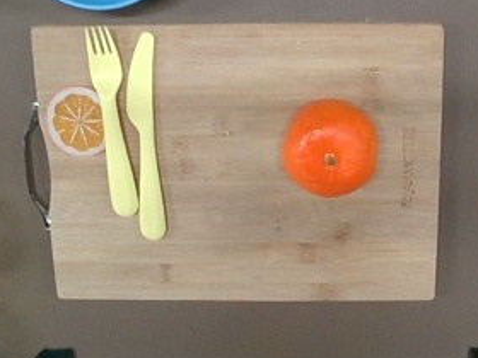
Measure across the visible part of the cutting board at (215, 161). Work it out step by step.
Real span ≈ 32.5 cm
Edges: (48, 161), (439, 161)
Span in the image = 439 − 48 = 391 px
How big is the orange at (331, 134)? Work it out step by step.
Real span ≈ 7.4 cm
Edges: (331, 99), (331, 196)
Span in the image = 196 − 99 = 97 px
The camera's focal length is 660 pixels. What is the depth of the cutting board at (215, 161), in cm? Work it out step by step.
Distance = focal length × real span ÷ span in the image = 660 × 32.5 ÷ 391 = 54.9 cm
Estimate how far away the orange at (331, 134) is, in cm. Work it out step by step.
Distance = focal length × real span ÷ span in the image = 660 × 7.4 ÷ 97 = 50.4 cm
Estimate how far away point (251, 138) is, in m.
0.55
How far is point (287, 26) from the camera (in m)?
0.53
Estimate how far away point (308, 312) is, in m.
0.59
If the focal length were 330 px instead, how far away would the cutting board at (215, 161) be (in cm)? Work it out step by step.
Distance = focal length × real span ÷ span in the image = 330 × 32.5 ÷ 391 = 27.4 cm
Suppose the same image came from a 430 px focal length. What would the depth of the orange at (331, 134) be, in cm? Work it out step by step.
Distance = focal length × real span ÷ span in the image = 430 × 7.4 ÷ 97 = 32.8 cm
